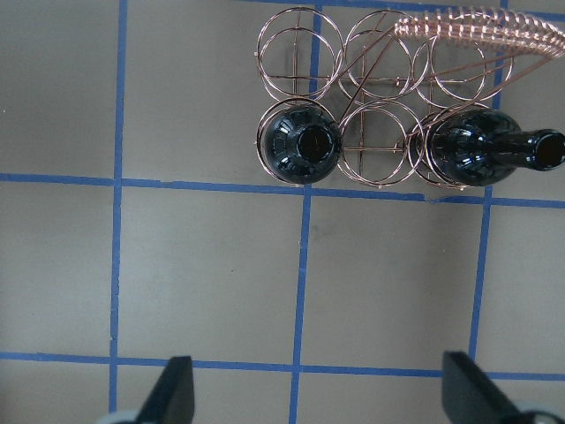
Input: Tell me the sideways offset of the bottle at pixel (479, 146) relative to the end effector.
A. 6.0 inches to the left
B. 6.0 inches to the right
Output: B. 6.0 inches to the right
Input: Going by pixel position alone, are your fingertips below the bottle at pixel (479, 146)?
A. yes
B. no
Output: A. yes
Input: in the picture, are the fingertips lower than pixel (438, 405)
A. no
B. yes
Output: A. no
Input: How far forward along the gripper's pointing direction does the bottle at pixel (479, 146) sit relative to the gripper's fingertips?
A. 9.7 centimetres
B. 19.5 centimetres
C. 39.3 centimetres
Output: B. 19.5 centimetres
